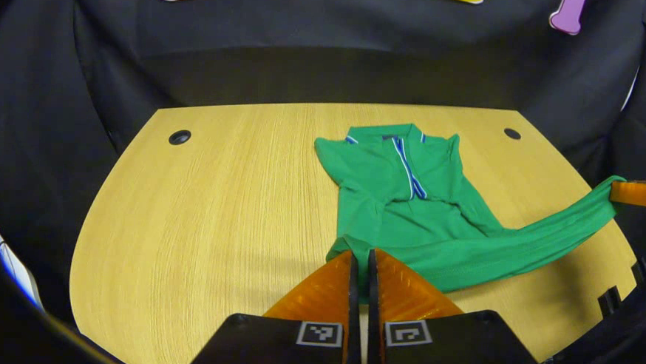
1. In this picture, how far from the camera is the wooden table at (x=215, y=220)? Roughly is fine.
0.34 m
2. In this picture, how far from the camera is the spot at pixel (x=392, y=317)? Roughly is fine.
0.08 m
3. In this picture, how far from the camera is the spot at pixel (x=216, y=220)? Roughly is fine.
0.34 m
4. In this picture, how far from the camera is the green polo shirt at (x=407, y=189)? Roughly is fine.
0.36 m
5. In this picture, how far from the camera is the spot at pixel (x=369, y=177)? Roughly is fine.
0.38 m
